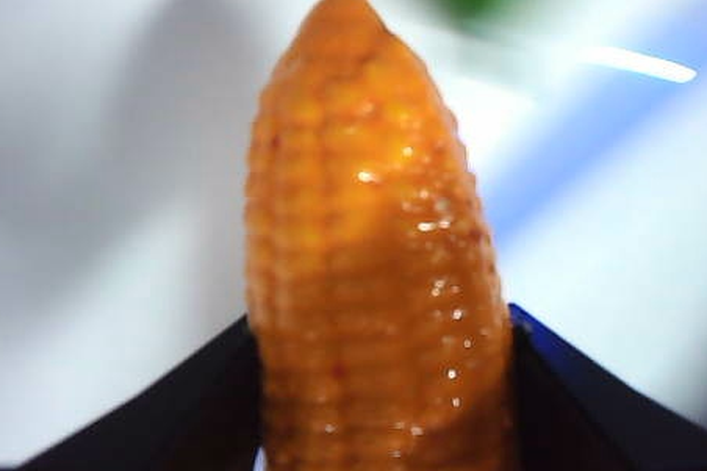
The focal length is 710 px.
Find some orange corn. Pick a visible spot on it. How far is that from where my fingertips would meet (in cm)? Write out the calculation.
Where the fingertips would meet: at (386, 329), depth ~ 13.3 cm
Orange corn: at (373, 327), depth ~ 10.2 cm
Forward = object depth - fingertip depth = 10.2 - 13.3 = -3.1 cm
Right of the fingertips ~ -0.2 cm
Down from the fingertips ~ -0.7 cm
Straight-line distance = sqrt(forward**2 + right**2 + down**2) = sqrt((-3.1)**2 + (-0.2)**2 + (-0.7)**2) = 3.2 cm
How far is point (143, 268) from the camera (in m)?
0.196
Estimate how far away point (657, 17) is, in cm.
21.9
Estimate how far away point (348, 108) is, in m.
0.103
